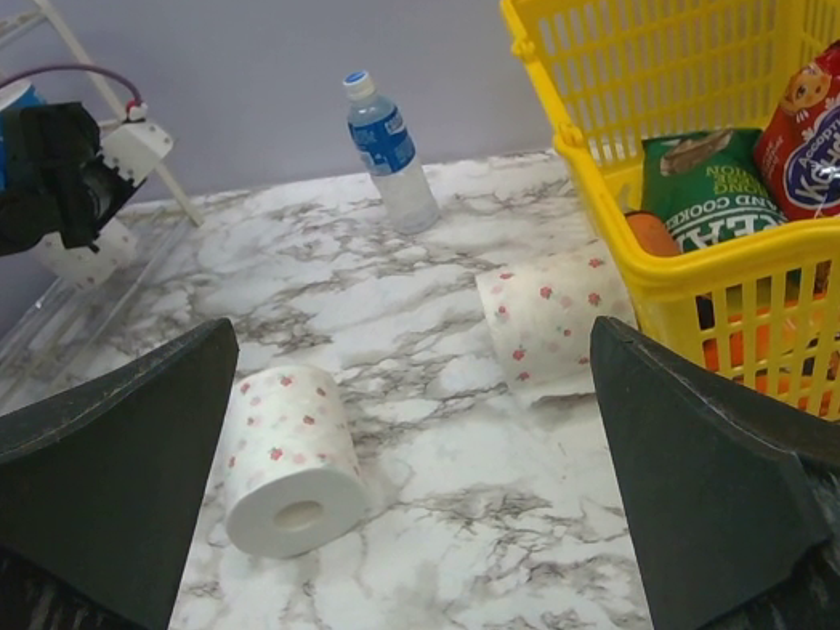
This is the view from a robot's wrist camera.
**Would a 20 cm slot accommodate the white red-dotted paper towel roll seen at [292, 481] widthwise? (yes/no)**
Yes

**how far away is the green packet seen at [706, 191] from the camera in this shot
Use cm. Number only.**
57.5

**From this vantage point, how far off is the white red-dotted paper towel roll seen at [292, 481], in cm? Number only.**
46.5

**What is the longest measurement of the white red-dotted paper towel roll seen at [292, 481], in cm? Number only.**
14.9

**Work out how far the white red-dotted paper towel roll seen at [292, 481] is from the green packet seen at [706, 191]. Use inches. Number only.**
17.1

